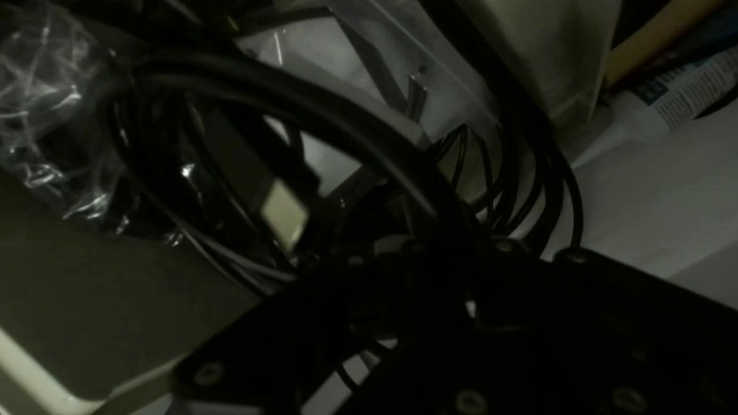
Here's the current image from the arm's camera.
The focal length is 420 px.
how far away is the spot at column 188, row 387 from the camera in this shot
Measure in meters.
Approx. 0.074 m
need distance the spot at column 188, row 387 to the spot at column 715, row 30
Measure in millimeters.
Approx. 235 mm
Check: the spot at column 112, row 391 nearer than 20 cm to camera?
Yes
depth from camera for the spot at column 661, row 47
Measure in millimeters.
Approx. 190 mm
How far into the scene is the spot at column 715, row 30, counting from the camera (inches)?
Approx. 7.1 in
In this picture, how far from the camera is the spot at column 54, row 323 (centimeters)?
Approx. 14.9 cm
